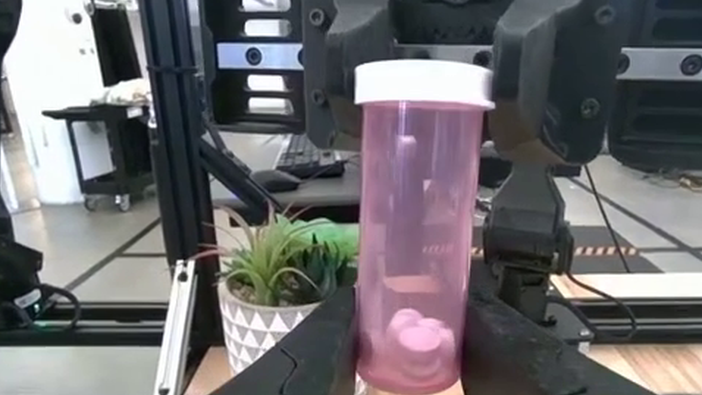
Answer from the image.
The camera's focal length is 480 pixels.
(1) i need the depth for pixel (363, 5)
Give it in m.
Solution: 0.137 metres
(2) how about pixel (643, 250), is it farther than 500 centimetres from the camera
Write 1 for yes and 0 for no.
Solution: 0
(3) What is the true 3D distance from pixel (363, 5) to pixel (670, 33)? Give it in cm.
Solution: 9.6 centimetres
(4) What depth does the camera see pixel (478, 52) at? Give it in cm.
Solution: 15.4 centimetres
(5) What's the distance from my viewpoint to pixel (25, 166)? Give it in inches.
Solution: 171.6 inches
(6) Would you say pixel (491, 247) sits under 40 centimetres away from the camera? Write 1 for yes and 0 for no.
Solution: 0
